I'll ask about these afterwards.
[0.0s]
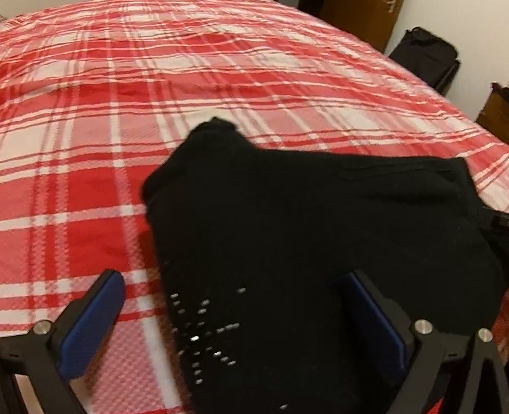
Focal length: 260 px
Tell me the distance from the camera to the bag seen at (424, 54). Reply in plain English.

The bag seen at (424, 54) has a depth from the camera of 1596 millimeters.

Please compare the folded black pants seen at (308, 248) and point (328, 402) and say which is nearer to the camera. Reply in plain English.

When the folded black pants seen at (308, 248) and point (328, 402) are compared by distance to the camera, the closer is point (328, 402).

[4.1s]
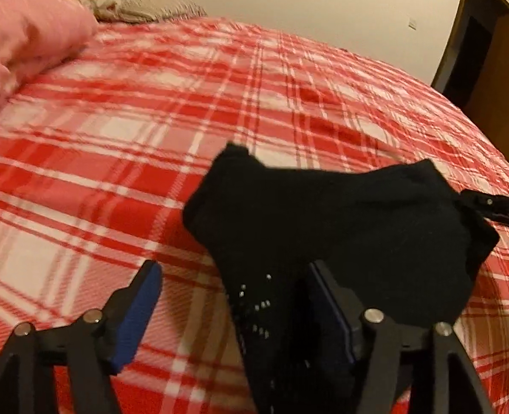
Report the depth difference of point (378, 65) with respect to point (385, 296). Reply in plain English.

Compared with point (385, 296), point (378, 65) is farther from the lens by 989 millimeters.

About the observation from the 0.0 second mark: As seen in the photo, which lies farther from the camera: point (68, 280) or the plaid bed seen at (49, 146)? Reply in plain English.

Looking at point (68, 280) and the plaid bed seen at (49, 146), the one further back is the plaid bed seen at (49, 146).

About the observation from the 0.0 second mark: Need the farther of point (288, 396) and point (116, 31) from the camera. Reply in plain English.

Of the pair point (288, 396) and point (116, 31), the one farther out is point (116, 31).

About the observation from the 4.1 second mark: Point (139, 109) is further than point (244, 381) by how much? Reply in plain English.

The range offset of point (139, 109) beyond point (244, 381) is 146 millimeters.

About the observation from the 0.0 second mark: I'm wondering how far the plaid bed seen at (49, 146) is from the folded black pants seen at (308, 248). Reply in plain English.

The straight-line distance between the folded black pants seen at (308, 248) and the plaid bed seen at (49, 146) is 188 millimeters.

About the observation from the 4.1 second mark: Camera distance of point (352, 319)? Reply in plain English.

From where the picture was taken, point (352, 319) is about 76 millimeters away.

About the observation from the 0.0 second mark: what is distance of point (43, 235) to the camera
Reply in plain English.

Looking through the camera, point (43, 235) is about 104 millimeters away.

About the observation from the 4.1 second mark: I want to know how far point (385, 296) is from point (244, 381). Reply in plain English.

Measured point to point, point (385, 296) and point (244, 381) are 92 millimeters apart.

